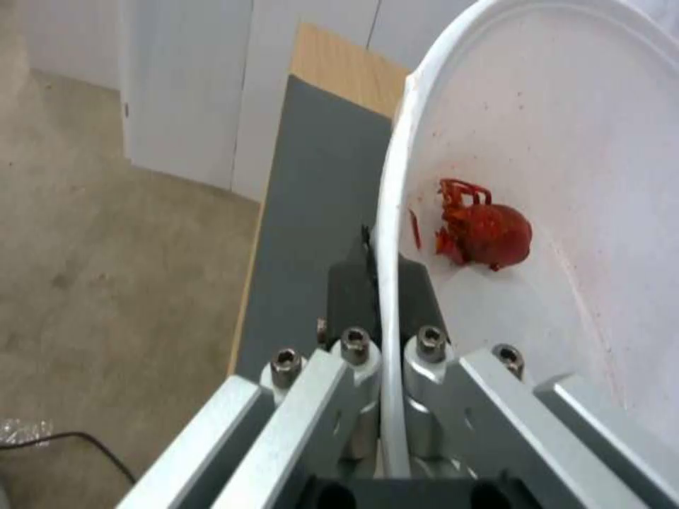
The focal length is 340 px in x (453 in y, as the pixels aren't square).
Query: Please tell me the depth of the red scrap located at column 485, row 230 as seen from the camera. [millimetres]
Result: 191 millimetres.
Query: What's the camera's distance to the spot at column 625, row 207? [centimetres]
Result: Approximately 20.2 centimetres.
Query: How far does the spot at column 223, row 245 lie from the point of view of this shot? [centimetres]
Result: Somewhere near 134.3 centimetres.
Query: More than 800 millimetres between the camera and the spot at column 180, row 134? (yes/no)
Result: Yes
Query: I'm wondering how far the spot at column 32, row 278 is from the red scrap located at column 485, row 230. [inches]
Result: Roughly 51.7 inches in a straight line.
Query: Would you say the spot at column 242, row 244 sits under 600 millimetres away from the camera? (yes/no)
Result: No
